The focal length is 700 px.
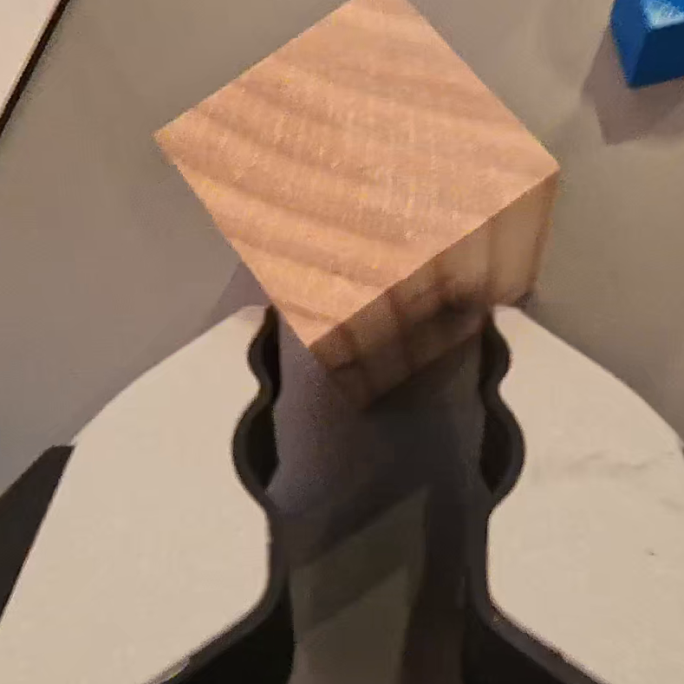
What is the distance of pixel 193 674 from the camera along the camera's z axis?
0.212 ft

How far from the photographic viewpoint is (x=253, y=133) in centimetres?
12.3

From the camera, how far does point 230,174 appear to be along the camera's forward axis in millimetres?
121

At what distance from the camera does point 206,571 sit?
7.5 cm

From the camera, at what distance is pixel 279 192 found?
0.118 m

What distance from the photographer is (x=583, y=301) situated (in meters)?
0.155
